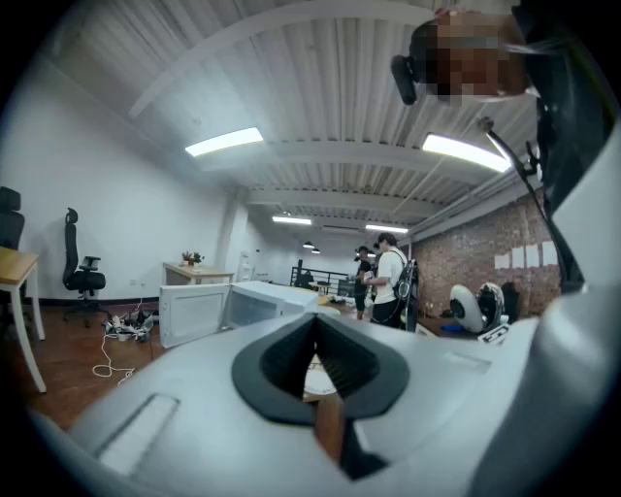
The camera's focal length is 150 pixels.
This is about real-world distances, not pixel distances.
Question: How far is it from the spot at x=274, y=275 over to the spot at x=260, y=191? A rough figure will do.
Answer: 307 cm

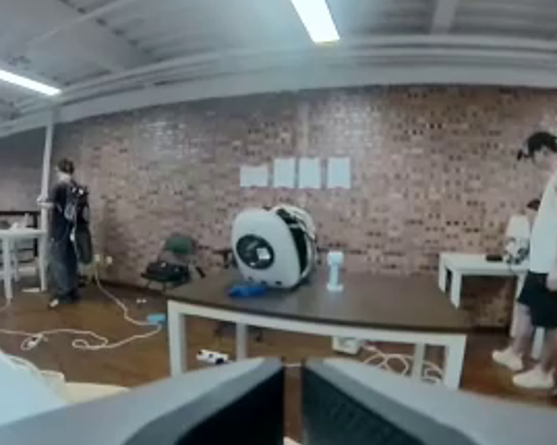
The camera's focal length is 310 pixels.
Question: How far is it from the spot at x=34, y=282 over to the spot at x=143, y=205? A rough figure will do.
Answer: 177 cm

